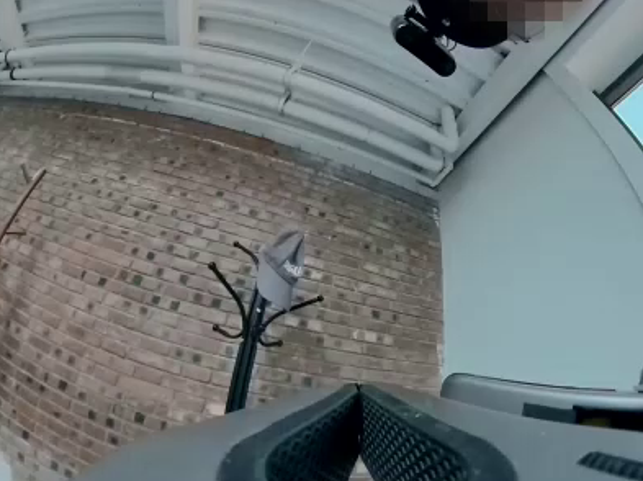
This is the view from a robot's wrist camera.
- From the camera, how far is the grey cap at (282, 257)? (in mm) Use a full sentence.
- From the lens, the grey cap at (282, 257) is about 640 millimetres away.
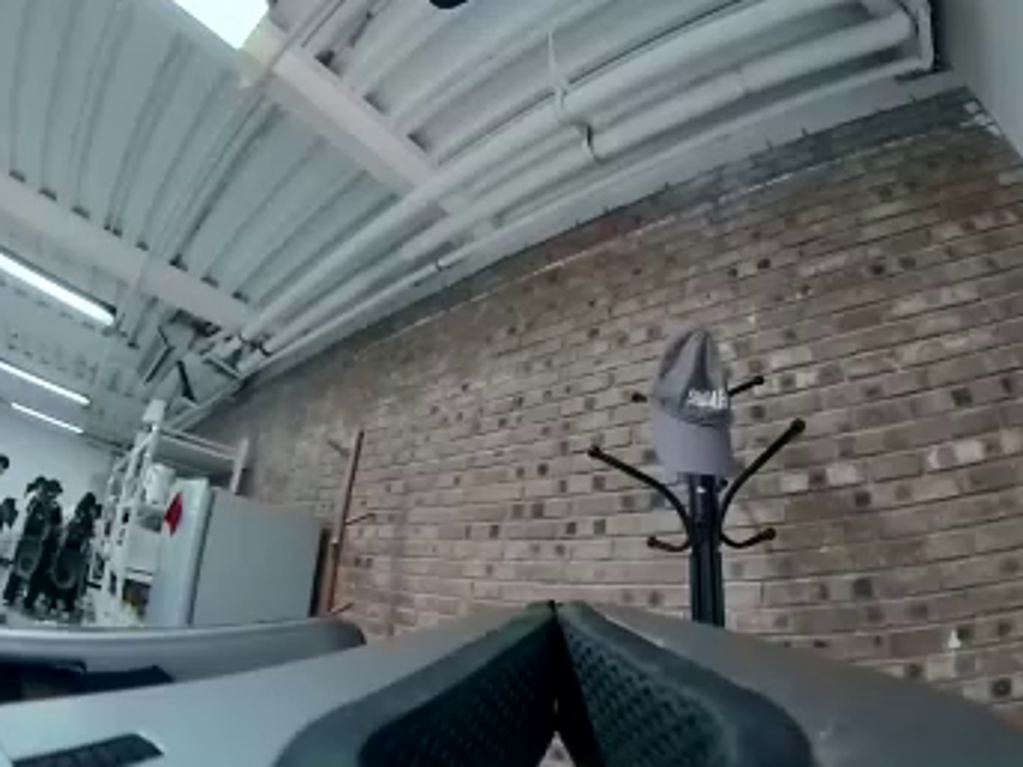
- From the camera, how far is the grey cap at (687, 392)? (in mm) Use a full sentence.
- From the lens, the grey cap at (687, 392) is about 641 millimetres away.
